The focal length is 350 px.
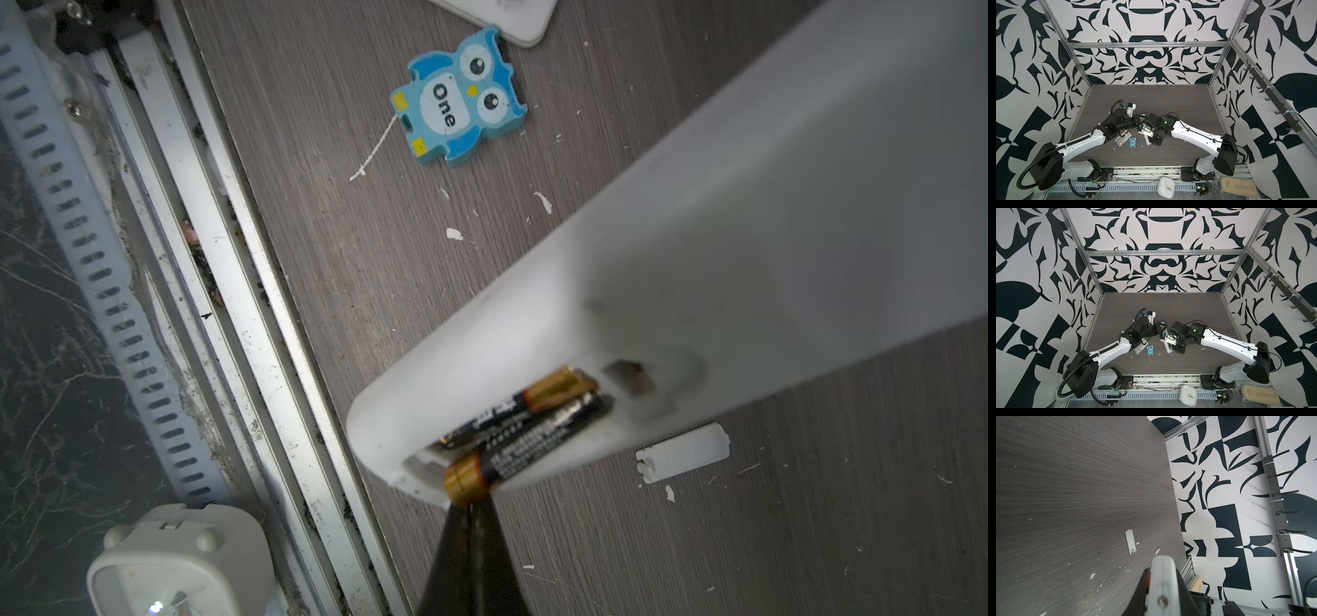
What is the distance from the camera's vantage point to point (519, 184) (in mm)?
219

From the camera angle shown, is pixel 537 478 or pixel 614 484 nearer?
pixel 537 478

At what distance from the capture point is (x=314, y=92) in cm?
21.5

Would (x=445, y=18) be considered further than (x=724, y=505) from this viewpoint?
No

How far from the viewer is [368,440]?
0.09m

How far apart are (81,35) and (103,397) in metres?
0.22

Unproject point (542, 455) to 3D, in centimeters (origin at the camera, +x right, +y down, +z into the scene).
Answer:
(1.6, 3.0, 7.8)

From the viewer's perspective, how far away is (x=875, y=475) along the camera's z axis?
0.795 ft

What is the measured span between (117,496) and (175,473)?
0.05 metres

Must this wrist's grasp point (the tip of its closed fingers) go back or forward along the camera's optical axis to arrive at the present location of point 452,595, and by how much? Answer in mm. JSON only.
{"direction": "back", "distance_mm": 34}

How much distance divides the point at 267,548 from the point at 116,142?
269 millimetres

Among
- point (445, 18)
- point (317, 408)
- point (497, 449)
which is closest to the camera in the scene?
point (497, 449)

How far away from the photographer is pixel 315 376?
24.2 cm

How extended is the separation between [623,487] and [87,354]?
385 millimetres

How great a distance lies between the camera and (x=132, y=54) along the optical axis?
21.4cm

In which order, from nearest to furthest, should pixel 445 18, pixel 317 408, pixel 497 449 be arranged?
pixel 497 449 < pixel 445 18 < pixel 317 408

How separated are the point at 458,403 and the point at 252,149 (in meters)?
0.23

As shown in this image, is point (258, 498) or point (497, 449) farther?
point (258, 498)

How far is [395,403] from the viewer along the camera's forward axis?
8.0 centimetres

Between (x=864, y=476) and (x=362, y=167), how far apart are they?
39.8 cm

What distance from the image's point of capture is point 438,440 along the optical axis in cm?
8.2

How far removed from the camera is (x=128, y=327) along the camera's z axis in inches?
9.24

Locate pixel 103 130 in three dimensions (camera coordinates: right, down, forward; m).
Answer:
(-0.229, -0.107, 0.216)

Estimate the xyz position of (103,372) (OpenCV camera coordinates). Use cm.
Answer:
(-25.5, 3.9, 23.9)

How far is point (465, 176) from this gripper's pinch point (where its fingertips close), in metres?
0.18

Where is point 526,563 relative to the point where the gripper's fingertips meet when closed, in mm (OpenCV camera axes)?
(43, 125, 164)

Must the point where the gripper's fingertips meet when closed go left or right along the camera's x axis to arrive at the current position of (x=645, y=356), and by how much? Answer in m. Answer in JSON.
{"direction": "right", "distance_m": 0.030}
